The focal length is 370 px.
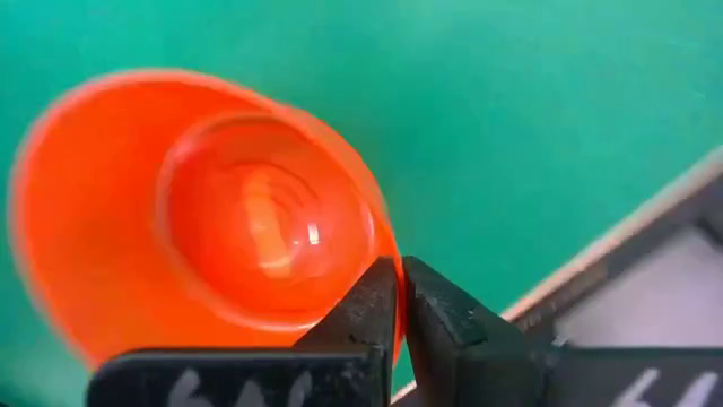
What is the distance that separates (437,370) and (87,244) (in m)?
0.125

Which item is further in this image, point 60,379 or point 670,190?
point 60,379

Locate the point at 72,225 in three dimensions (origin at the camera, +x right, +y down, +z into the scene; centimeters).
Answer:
(-9.8, 0.6, 12.2)

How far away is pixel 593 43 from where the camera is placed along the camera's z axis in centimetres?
14.3

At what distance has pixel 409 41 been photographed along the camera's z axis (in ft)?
0.457

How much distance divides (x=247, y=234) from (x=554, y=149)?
0.136m

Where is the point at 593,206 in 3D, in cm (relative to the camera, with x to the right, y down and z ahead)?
(11.0, 0.0, 17.4)

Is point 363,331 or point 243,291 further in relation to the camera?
point 243,291

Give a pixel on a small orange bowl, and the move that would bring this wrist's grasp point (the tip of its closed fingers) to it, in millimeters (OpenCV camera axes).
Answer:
(205, 215), offset (-73, -16, 34)

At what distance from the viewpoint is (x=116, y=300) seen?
130mm

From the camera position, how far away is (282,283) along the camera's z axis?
0.148 m

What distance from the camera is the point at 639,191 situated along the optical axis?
172mm

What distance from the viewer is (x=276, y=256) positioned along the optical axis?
148 millimetres

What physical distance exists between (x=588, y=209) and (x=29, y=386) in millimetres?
304

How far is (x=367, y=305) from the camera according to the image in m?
0.073

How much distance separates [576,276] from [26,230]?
0.759 ft

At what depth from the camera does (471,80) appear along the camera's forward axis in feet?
0.481

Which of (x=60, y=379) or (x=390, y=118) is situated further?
(x=60, y=379)
